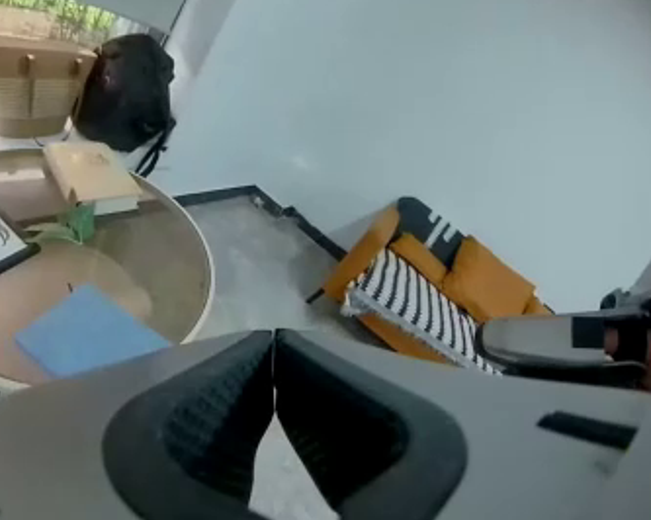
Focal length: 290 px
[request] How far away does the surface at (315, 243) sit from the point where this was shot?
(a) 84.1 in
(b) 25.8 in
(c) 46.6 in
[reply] (a)
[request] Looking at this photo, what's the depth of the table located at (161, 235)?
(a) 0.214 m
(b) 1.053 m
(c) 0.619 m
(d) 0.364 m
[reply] (c)
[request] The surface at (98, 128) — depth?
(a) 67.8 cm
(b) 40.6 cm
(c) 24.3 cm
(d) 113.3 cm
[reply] (a)
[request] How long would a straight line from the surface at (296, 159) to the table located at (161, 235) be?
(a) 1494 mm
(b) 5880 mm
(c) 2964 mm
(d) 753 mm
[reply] (a)
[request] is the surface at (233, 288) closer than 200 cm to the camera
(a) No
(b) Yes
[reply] (b)
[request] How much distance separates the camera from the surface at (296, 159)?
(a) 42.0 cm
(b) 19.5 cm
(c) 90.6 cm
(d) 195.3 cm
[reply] (d)
